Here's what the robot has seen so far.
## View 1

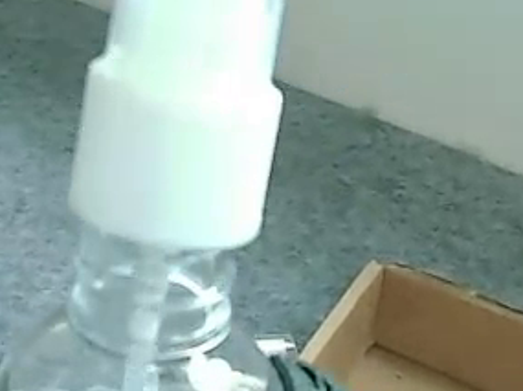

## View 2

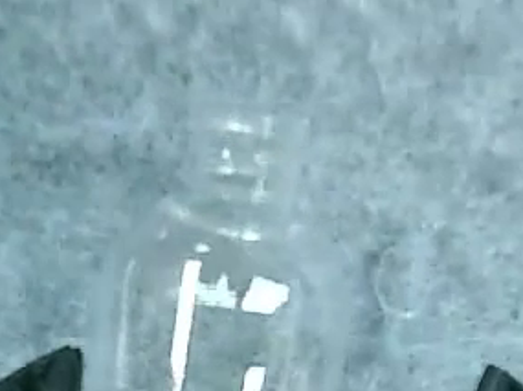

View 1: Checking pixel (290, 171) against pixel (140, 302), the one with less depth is pixel (140, 302).
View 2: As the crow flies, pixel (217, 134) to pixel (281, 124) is 12 millimeters.
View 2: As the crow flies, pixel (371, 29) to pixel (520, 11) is 26 millimeters.
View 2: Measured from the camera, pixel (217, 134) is 149 millimeters away.
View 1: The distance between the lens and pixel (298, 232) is 409 millimeters.
